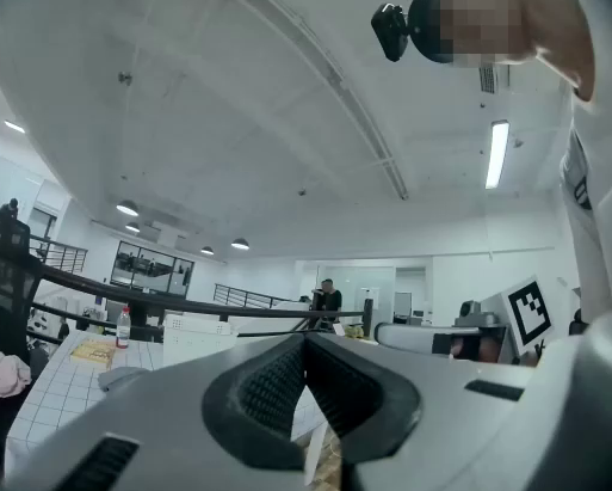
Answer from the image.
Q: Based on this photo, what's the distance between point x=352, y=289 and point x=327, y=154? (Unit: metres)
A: 4.136 m
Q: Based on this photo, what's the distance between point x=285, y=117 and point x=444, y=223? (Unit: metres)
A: 3.414 m
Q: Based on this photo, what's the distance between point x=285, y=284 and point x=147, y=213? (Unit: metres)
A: 5.591 m
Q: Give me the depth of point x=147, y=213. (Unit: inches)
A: 200.6 in
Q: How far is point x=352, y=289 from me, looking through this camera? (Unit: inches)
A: 219.8 in
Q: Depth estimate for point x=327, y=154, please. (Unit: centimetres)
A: 298.8 cm
